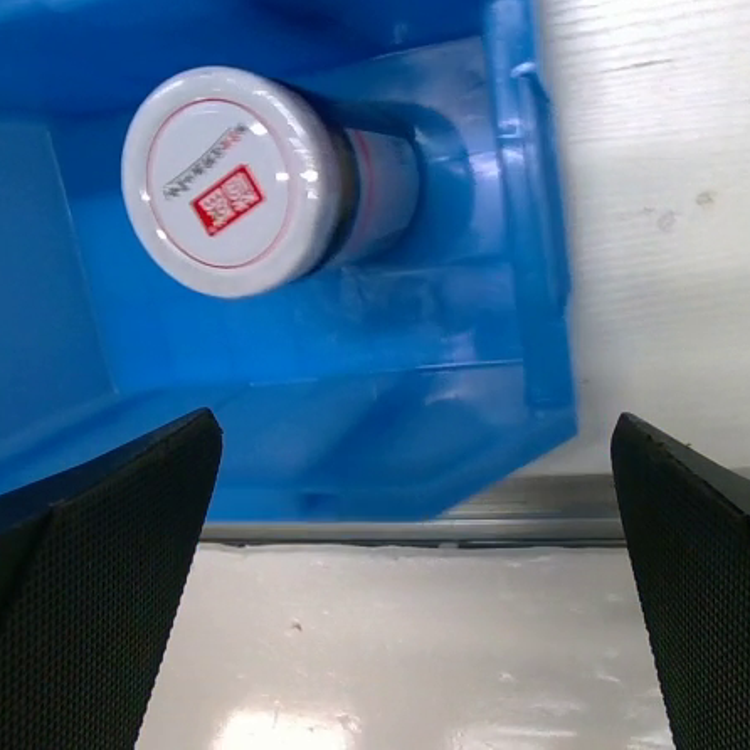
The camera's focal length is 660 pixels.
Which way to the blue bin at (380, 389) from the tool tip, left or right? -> left
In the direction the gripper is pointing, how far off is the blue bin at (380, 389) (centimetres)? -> 7.3
